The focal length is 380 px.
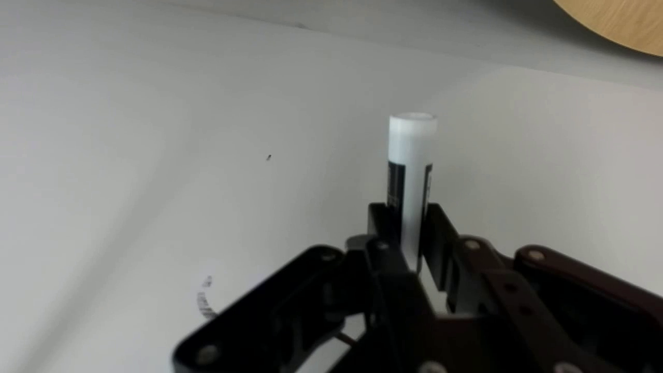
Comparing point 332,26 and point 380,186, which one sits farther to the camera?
point 332,26

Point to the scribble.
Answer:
(207,311)

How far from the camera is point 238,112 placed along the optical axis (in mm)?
332

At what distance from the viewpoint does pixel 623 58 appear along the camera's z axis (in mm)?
579

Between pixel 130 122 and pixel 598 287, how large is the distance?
320 millimetres

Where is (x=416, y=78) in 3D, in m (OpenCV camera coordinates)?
(0.090, -0.120, 0.418)

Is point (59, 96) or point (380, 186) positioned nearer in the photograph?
point (380, 186)

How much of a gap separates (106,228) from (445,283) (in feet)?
0.67

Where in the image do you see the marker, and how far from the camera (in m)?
(411,140), 0.142 m

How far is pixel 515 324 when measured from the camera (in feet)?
0.28

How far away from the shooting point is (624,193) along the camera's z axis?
1.033 feet

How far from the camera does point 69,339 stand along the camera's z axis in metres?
0.19

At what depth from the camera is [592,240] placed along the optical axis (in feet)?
0.90

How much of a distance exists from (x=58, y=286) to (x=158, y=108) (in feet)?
0.56

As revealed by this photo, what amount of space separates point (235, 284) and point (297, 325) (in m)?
0.12

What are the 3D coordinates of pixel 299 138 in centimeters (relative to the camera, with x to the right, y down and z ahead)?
(-2.9, -4.1, 31.5)

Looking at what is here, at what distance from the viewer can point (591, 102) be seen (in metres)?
0.42

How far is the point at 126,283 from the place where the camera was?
0.21 metres

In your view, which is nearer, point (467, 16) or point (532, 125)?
point (532, 125)
